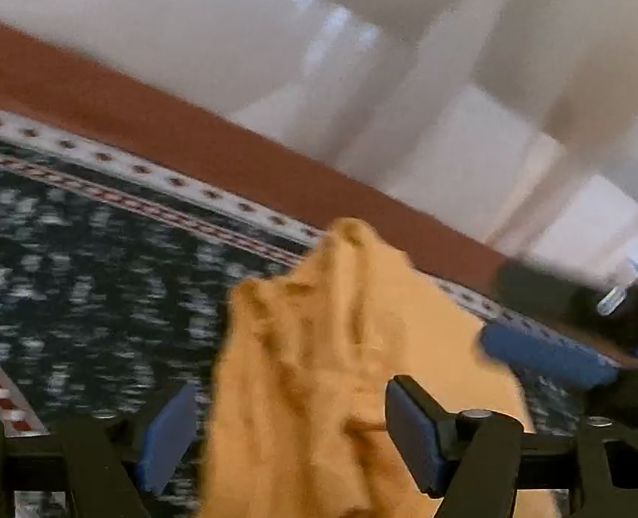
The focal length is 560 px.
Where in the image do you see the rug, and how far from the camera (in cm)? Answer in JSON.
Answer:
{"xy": [11, 258], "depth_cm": 22.8}

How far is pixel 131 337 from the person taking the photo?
0.786 feet

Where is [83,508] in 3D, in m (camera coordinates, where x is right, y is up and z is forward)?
(-0.032, -0.035, 0.065)

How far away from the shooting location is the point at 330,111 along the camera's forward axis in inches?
16.63

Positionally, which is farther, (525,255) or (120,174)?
(525,255)

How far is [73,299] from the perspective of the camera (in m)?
0.234

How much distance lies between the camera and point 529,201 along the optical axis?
49.6 cm

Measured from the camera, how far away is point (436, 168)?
1.529 feet

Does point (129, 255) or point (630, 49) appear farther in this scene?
point (630, 49)

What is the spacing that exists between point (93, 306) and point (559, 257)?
0.482 metres

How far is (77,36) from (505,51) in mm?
327

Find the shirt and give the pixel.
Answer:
[346,392]

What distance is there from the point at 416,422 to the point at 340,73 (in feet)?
1.121

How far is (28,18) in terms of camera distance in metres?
0.351

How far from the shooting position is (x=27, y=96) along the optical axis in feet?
0.997

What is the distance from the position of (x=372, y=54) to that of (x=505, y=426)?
0.347 metres

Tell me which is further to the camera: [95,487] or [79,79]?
[79,79]

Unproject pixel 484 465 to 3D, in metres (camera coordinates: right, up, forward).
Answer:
(0.026, -0.032, 0.079)

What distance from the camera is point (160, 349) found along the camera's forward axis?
245 millimetres
